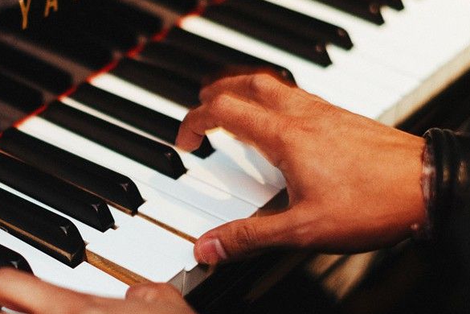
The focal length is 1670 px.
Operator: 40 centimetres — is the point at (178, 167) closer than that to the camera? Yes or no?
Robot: No.
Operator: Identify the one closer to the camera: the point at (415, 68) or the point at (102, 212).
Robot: The point at (102, 212).
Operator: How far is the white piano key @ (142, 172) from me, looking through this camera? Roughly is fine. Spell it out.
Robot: Ninety centimetres.
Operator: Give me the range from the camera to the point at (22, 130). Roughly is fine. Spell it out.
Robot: Ninety-one centimetres.
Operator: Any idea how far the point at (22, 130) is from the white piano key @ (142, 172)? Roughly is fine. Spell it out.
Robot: Seven centimetres.
